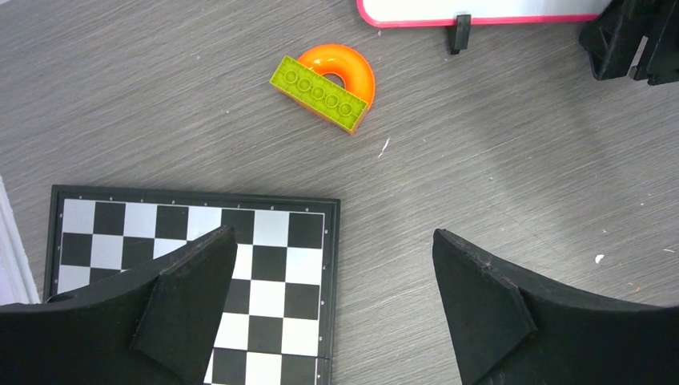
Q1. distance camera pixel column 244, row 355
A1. 13.7 inches.

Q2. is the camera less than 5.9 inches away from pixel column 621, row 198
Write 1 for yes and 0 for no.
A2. 0

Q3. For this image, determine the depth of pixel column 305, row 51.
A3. 14.7 inches.

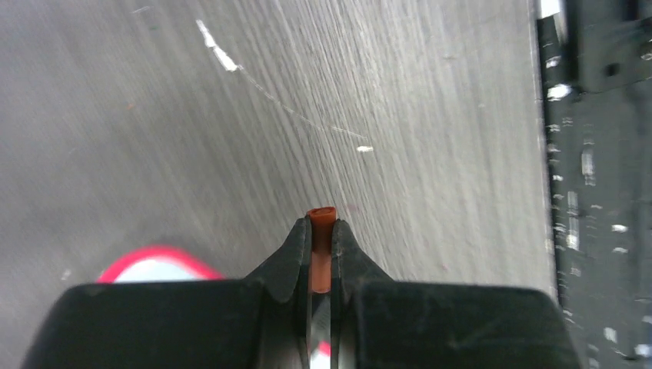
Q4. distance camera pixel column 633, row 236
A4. 8.0 inches.

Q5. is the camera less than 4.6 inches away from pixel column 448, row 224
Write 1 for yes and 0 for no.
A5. 0

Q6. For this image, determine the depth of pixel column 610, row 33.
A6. 6.1 inches.

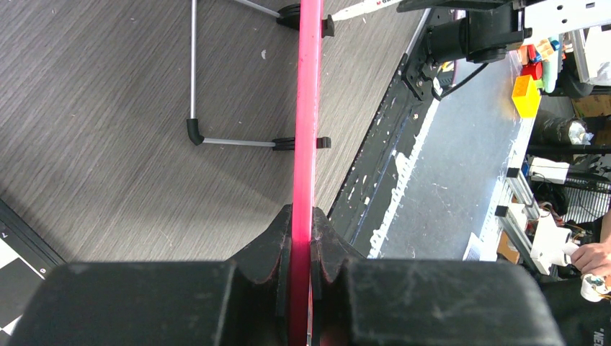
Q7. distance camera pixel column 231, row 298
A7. 1.3 inches.

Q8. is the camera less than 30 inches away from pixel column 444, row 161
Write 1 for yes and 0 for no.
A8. 1

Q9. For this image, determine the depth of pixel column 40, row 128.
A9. 9.2 inches.

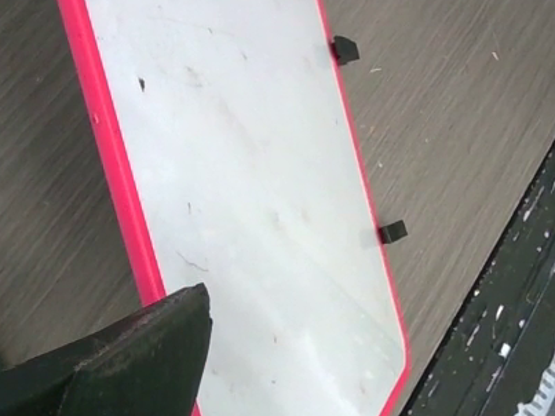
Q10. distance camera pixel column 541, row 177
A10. 20.4 inches.

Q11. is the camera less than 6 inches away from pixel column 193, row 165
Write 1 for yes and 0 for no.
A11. 0

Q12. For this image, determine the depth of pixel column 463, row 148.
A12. 19.5 inches.

